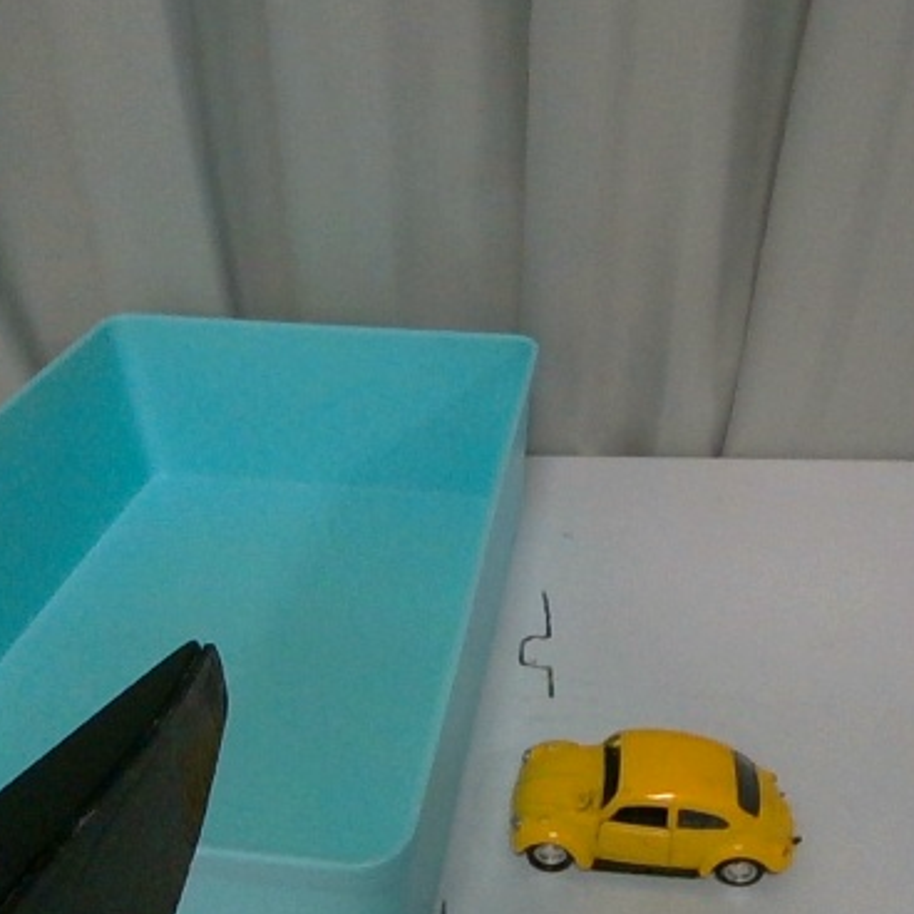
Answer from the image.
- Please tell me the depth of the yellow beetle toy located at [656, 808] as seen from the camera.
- 353 mm
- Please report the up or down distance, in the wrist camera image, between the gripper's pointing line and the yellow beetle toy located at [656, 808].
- down 221 mm
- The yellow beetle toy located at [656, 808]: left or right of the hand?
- right
